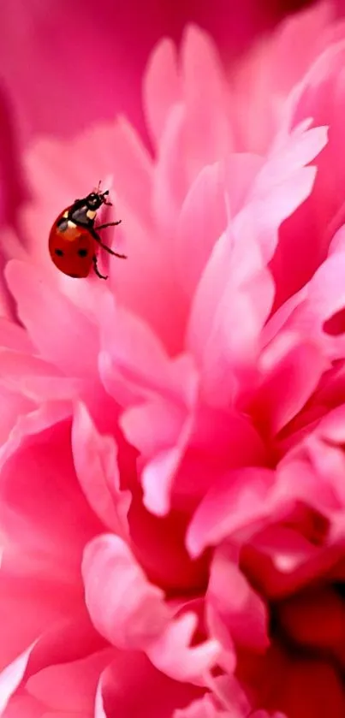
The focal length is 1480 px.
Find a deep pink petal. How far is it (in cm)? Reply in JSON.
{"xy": [99, 471], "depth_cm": 11.4}
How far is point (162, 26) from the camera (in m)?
0.142
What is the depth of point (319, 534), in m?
0.116
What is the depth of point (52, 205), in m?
0.140
